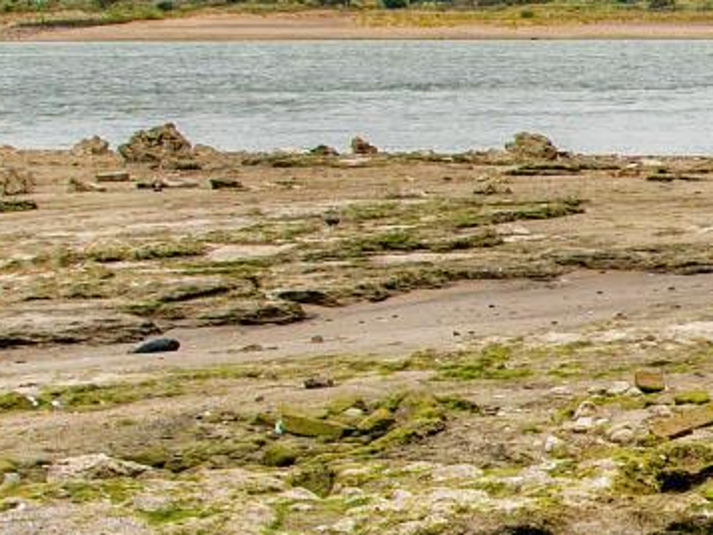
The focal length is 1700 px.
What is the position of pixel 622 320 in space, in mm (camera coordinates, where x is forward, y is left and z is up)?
(10392, -1625, -322)

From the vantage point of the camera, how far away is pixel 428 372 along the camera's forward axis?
889 centimetres

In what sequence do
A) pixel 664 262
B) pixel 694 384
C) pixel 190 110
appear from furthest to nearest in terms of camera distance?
pixel 190 110
pixel 664 262
pixel 694 384

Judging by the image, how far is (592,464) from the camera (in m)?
6.88

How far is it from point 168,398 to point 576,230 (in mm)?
6383

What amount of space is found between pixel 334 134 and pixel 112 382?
2291 centimetres

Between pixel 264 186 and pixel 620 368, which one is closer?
pixel 620 368

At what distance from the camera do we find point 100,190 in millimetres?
18777

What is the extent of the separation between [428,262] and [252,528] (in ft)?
21.6

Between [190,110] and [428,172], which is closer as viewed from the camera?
[428,172]

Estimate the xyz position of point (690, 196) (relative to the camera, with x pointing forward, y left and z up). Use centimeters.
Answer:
(1697, -335, 71)

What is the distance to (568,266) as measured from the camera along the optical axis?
12.6 meters

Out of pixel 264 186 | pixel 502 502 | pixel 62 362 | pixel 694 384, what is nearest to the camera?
pixel 502 502

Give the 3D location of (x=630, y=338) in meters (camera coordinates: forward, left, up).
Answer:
(9.58, -1.54, -0.40)

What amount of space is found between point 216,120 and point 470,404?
96.1ft

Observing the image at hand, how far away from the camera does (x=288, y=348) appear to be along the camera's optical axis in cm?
1012

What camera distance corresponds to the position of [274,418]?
7.87 m

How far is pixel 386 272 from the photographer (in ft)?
40.5

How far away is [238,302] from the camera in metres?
11.4

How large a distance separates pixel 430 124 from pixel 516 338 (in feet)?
80.0

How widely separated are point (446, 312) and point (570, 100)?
32715mm

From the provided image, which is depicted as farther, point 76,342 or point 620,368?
point 76,342

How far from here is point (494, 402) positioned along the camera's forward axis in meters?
8.10
